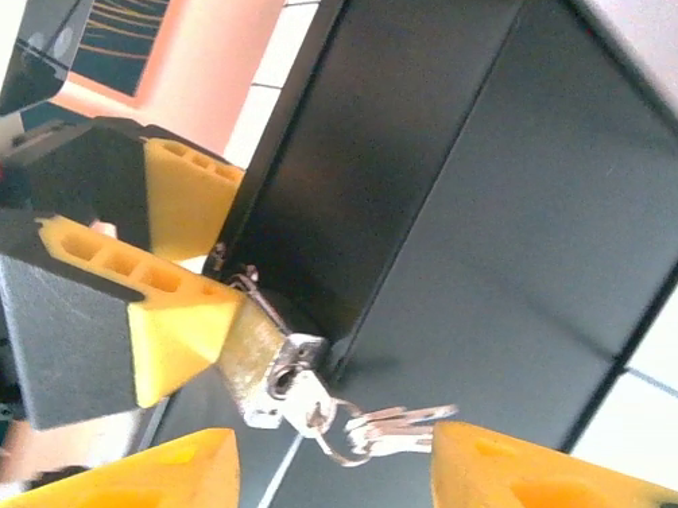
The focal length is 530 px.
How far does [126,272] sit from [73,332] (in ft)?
0.070

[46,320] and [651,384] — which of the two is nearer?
[46,320]

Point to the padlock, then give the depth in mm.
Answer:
(264, 363), 140 mm

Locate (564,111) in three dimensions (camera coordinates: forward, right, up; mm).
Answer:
(156, 65, 41)

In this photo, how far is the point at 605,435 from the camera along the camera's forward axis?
249mm

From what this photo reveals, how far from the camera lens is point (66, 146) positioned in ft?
0.616

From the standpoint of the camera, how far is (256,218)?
0.185 meters

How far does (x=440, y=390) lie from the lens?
0.568ft

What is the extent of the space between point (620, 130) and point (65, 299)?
0.576ft

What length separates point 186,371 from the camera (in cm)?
15.0

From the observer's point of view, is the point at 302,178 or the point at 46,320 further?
the point at 302,178

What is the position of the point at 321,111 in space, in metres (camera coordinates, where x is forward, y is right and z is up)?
(0.173, -0.006, 0.046)

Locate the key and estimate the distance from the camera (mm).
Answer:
[398,426], 149 mm

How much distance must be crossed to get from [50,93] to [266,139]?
7.2cm

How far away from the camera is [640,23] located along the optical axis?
0.288m

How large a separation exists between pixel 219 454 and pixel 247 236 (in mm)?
114

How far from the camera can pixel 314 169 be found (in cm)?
16.8

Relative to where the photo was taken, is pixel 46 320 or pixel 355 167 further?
pixel 355 167

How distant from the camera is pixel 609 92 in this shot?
6.52 inches
